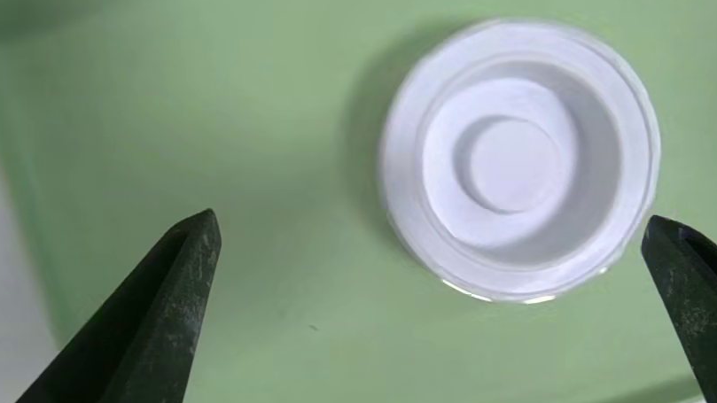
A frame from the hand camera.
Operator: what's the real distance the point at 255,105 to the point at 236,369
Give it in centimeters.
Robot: They're about 11.2 centimeters apart.
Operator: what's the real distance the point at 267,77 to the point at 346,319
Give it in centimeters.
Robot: They're about 10.7 centimeters apart.
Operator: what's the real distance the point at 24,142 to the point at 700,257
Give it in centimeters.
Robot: They're about 24.6 centimeters apart.
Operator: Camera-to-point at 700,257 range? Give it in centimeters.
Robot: I'd say 9.9 centimeters.
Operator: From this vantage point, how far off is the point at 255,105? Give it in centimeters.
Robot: About 24.3 centimeters.
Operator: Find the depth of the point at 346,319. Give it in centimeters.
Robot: The camera is 24.3 centimeters from the point at 346,319.
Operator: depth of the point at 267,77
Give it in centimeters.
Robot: 24.4 centimeters, roughly.
